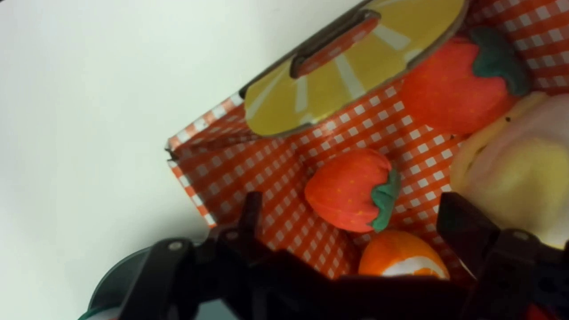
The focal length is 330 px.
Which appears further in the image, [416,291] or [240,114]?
[240,114]

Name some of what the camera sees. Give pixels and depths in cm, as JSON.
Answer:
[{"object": "pale yellow toy", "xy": [511, 182], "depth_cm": 12.9}, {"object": "strawberry", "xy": [344, 190], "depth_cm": 17.9}, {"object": "orange", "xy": [400, 254], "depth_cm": 19.1}]

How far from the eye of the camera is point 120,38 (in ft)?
0.815

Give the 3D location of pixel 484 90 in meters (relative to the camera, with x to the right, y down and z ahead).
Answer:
(0.089, -0.032, 0.147)

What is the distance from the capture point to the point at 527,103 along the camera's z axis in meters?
0.147

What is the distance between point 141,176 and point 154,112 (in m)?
0.059

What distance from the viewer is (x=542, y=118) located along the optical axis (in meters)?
0.131

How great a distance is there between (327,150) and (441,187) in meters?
0.077

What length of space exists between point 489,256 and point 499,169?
0.052 m

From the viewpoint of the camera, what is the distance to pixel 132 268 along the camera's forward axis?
0.907 feet

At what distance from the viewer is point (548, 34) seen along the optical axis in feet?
0.453

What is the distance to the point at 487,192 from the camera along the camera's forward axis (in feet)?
0.447

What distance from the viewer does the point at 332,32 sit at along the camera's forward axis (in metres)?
0.115

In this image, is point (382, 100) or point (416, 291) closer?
point (416, 291)

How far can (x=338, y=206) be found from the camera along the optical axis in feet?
0.592

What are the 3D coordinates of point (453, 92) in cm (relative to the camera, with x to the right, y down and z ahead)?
(7.9, -3.2, 15.3)

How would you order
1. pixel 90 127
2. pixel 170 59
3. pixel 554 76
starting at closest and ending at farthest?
pixel 554 76
pixel 170 59
pixel 90 127

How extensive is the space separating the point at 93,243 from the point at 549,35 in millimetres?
368
